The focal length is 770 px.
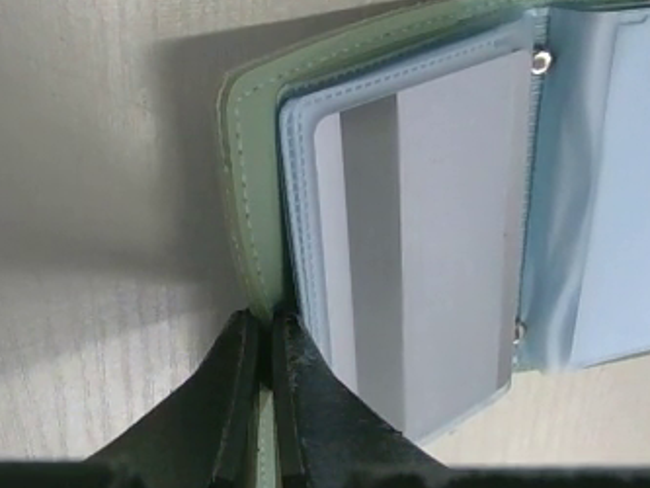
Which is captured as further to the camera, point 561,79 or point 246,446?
point 561,79

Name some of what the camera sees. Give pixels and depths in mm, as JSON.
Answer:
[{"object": "opened grey-green case", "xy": [254, 151], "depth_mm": 128}, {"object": "whitish-grey card", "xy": [426, 239], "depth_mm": 156}]

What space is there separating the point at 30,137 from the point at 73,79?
12 millimetres

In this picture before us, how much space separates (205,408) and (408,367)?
8.5 cm

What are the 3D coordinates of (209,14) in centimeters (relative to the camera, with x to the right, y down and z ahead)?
(-2.0, -4.0, 13.0)

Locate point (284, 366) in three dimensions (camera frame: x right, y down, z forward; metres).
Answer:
(-0.006, 0.018, 0.110)

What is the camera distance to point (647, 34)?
0.153m

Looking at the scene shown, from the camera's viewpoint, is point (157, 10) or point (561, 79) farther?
point (561, 79)

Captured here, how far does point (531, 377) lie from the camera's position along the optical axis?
22.1 centimetres

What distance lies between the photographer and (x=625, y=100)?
159mm

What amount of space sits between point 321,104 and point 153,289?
2.07 inches

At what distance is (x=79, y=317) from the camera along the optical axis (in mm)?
145

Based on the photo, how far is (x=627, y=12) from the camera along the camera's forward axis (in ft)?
0.493

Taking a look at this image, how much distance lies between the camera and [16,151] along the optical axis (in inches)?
4.93

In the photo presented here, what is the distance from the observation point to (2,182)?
0.127 meters

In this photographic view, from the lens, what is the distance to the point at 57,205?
133mm

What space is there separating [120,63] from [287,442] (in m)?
0.074

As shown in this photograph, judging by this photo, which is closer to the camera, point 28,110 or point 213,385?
point 213,385
